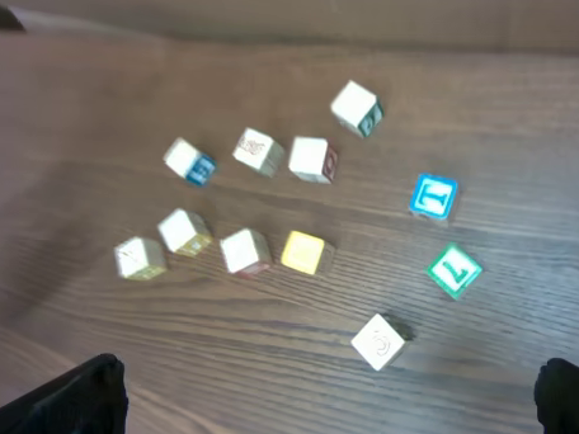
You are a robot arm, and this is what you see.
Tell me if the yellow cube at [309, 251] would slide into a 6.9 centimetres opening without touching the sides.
Yes
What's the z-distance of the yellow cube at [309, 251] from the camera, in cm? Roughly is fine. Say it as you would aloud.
Thirty-three centimetres
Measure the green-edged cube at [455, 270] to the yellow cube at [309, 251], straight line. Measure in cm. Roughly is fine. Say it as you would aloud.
Eleven centimetres
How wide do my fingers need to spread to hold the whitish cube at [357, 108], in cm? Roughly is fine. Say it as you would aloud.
Four centimetres
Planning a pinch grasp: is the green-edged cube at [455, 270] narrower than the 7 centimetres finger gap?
Yes
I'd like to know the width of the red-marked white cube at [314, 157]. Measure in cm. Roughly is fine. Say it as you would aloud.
Four centimetres
